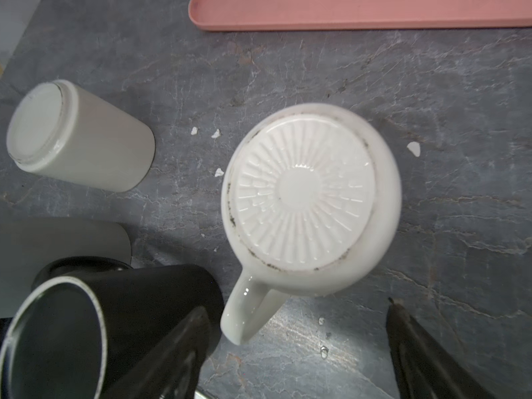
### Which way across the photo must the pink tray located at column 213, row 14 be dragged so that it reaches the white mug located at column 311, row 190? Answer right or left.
right

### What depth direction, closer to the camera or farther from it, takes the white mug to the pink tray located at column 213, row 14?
farther

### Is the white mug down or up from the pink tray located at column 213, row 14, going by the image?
down

